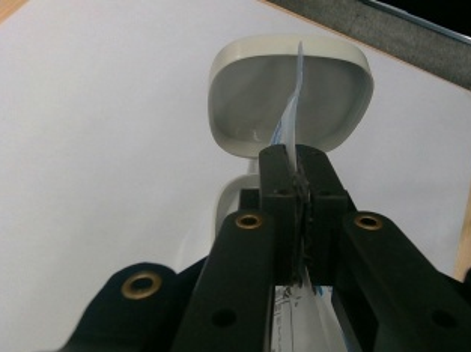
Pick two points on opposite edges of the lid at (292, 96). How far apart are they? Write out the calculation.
Real size ≈ 7.3 cm
Edge pixels: (209, 96), (370, 96)
Size in the image = 370 − 209 = 161 px
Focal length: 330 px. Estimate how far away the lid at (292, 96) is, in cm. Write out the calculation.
Depth = focal length × real size ÷ size in the image = 330 × 7.3 ÷ 161 = 15.0 cm
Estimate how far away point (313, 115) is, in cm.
16.8
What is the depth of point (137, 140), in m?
0.300
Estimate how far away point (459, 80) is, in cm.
129.0
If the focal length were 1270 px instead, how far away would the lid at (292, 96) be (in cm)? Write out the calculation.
Depth = focal length × real size ÷ size in the image = 1270 × 7.3 ÷ 161 = 57.6 cm
